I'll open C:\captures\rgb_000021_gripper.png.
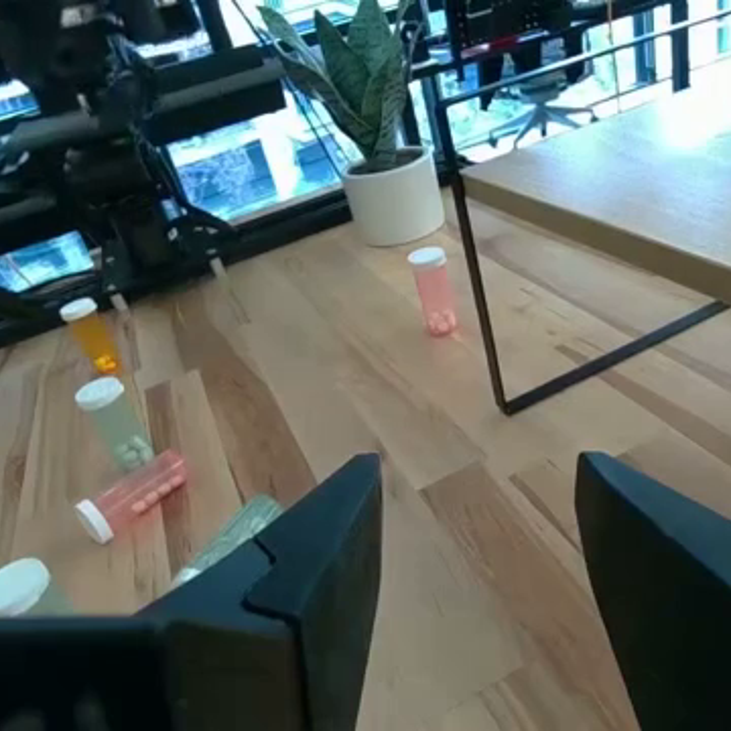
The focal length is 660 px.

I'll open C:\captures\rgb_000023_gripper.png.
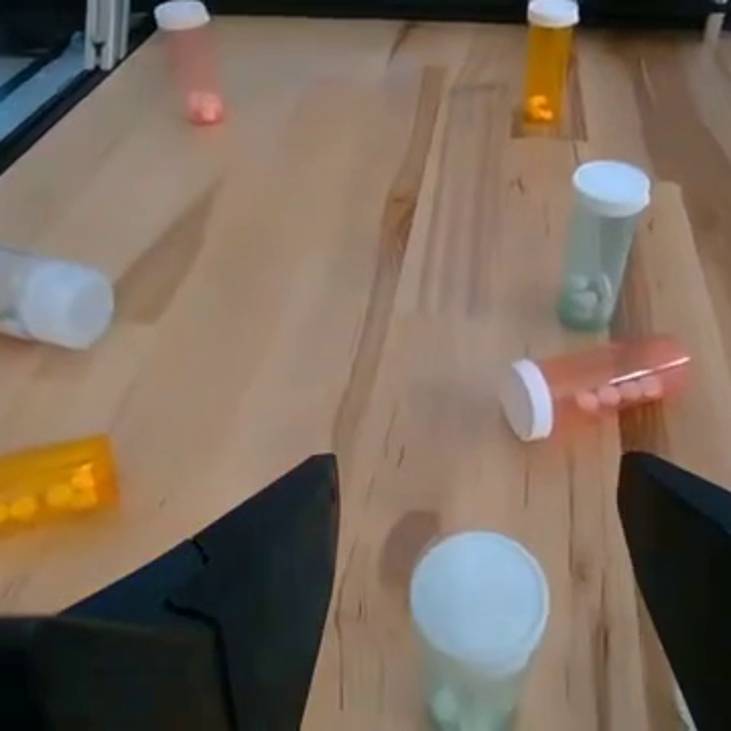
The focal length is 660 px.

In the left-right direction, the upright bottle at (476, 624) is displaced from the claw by 2mm left.
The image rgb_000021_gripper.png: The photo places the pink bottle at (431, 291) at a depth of 482mm.
